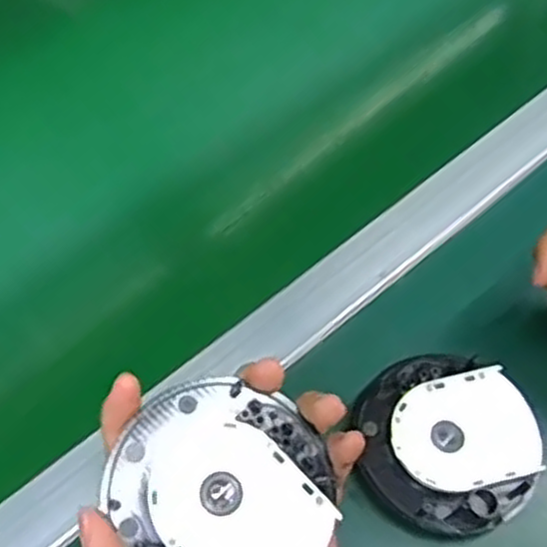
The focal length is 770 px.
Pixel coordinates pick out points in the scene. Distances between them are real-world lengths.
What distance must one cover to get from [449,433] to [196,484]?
15.6 centimetres

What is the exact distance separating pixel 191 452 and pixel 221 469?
0.048 feet

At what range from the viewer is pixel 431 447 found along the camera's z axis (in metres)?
0.408

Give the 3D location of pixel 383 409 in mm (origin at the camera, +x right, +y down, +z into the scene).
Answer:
(59, 73, 418)

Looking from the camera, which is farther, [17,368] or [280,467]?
[17,368]

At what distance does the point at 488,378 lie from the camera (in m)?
0.427

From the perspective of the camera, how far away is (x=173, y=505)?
1.045 feet

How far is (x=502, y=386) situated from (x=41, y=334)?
0.781 m

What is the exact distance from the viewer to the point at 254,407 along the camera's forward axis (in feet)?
1.098

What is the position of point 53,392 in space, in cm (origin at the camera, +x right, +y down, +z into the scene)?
(-30.1, 16.3, 105.2)

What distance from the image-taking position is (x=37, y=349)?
1.065m

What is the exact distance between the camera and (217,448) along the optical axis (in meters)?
0.328

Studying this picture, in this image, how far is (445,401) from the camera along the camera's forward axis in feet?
1.386

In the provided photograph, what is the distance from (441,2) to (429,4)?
0.075 ft

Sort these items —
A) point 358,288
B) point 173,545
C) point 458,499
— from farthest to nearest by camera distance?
point 358,288, point 458,499, point 173,545

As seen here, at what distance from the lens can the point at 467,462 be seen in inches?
16.00

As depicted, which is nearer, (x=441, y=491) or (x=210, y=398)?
(x=210, y=398)

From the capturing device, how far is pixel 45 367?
3.503ft

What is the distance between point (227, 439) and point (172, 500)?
34mm

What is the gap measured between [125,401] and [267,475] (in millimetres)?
68

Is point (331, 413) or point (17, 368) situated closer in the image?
point (331, 413)

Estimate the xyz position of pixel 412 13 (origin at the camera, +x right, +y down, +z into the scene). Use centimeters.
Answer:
(27.3, -51.0, 153.0)

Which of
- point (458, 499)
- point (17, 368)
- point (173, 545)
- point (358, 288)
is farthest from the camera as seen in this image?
point (17, 368)
